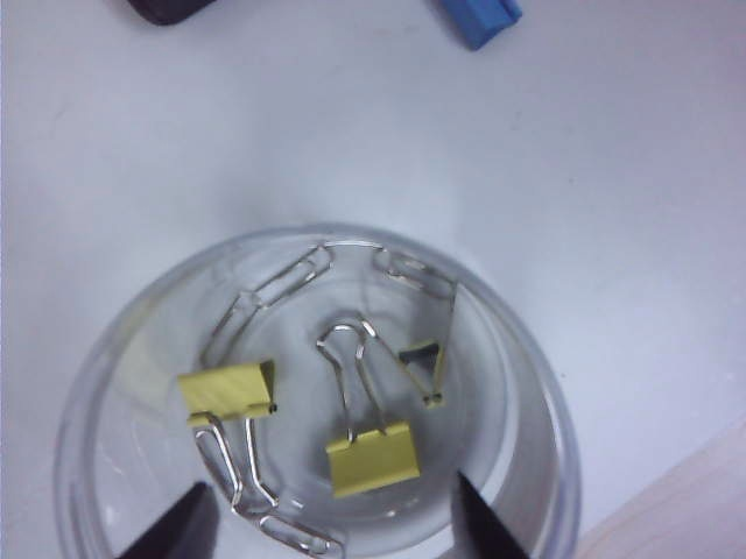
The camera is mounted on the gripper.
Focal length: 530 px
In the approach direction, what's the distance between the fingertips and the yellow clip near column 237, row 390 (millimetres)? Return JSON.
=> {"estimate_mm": 53}
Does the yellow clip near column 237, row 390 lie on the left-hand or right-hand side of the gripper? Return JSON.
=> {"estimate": "left"}
